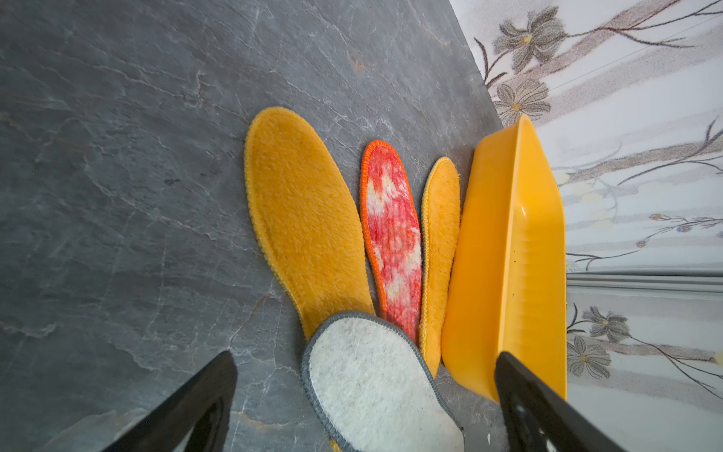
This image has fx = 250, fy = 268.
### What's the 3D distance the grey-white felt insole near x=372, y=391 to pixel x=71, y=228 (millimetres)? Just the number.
182

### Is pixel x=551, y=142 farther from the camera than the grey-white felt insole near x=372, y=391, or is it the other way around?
pixel x=551, y=142

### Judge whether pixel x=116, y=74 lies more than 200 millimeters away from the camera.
no

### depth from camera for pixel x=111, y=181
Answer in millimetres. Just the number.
113

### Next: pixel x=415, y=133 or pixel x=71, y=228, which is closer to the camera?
pixel x=71, y=228

